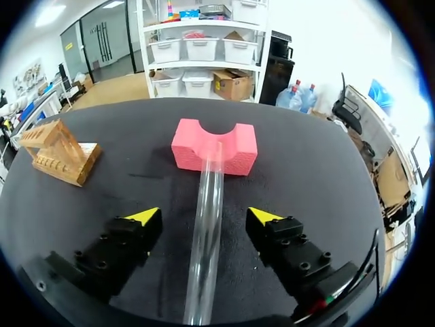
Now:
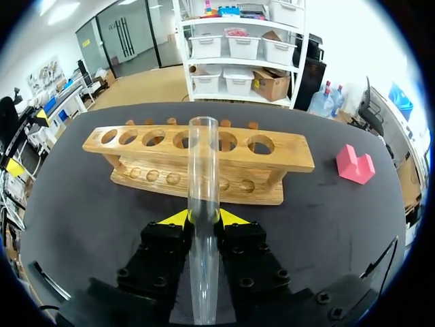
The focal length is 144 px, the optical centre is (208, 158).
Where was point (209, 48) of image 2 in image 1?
[167, 52]
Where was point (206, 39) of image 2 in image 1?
[165, 44]
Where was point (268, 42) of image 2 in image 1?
[226, 42]
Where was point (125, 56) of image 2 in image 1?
[103, 61]
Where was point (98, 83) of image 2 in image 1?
[76, 88]
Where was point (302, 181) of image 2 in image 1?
[111, 168]
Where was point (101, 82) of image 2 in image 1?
[79, 87]
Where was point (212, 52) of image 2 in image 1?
[171, 56]
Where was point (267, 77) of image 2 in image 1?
[225, 77]
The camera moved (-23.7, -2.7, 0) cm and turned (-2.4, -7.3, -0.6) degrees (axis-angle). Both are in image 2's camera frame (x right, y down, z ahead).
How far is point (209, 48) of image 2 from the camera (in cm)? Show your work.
Match in image 1: (167, 52)
Lens distortion: too large to triangulate
Depth by eye ≈ 100.5 cm
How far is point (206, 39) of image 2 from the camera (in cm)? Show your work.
Match in image 1: (165, 44)
Lens distortion: too large to triangulate
Depth by eye ≈ 92.9 cm
